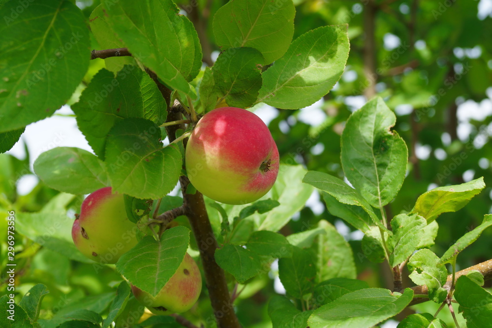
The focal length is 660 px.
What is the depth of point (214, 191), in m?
0.43
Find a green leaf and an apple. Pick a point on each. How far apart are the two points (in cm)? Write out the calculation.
Green leaf: at (374, 153), depth ≈ 52.7 cm
Apple: at (231, 156), depth ≈ 42.4 cm
Difference across the image ≈ 11.2 cm
Depth difference = 52.7 − 42.4 = 10.3 cm
Distance = √(difference across the image² + depth difference²) = √(11.2² + 10.3²) = 15.2 cm
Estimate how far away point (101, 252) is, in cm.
50.1
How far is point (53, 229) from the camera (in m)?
0.62
